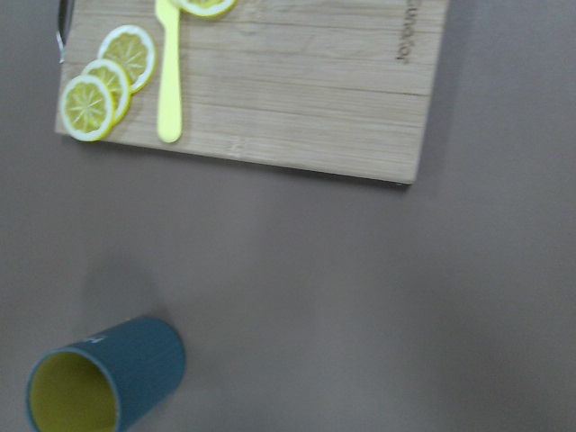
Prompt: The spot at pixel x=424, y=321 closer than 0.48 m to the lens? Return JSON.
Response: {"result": true}

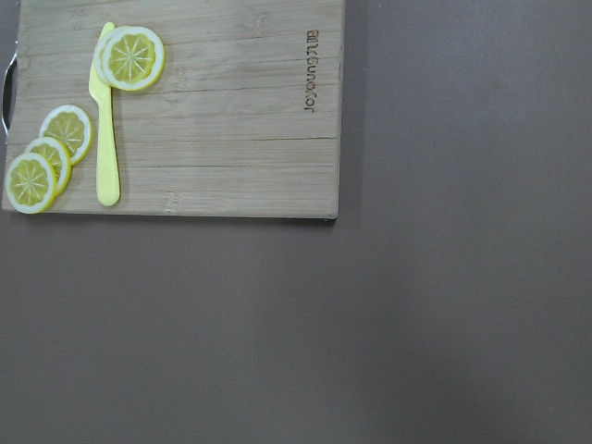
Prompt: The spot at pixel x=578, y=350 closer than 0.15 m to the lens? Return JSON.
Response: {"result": false}

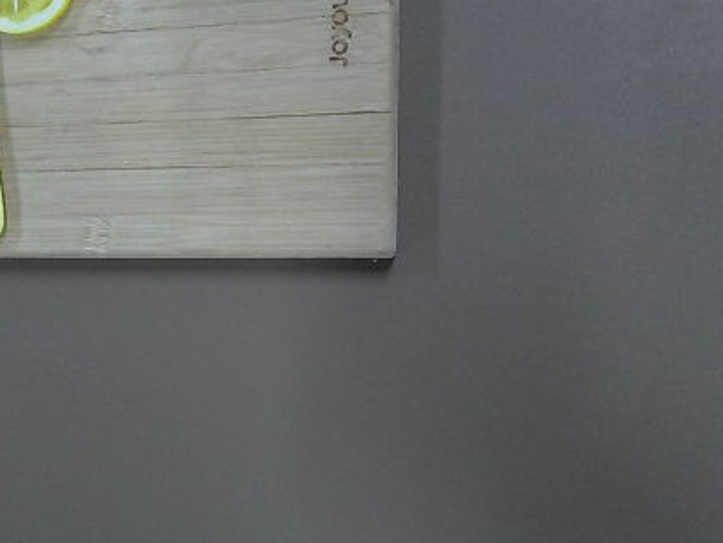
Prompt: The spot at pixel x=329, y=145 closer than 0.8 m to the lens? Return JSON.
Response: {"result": true}

